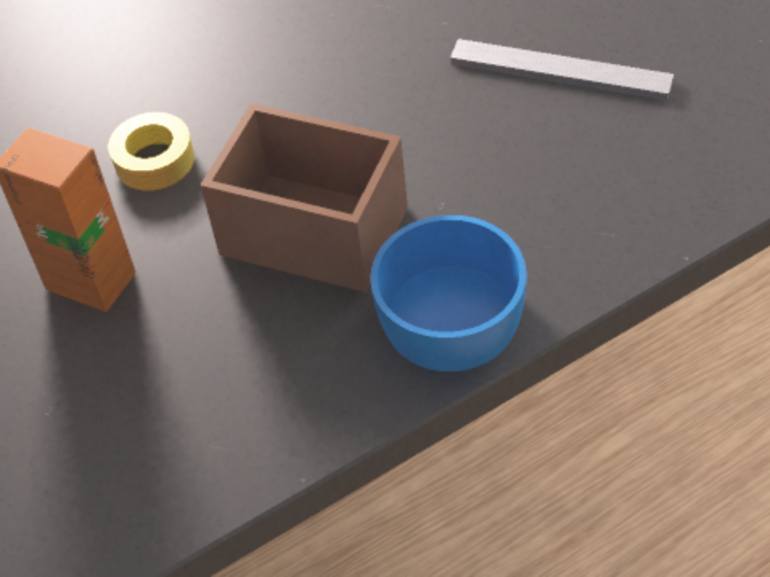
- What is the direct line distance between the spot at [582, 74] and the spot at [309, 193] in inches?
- 8.1 inches
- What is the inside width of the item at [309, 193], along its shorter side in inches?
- 2.4 inches
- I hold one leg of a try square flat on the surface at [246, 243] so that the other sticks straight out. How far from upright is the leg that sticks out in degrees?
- 90°
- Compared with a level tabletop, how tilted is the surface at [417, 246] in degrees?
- 85°
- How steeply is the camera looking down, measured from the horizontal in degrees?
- 52°
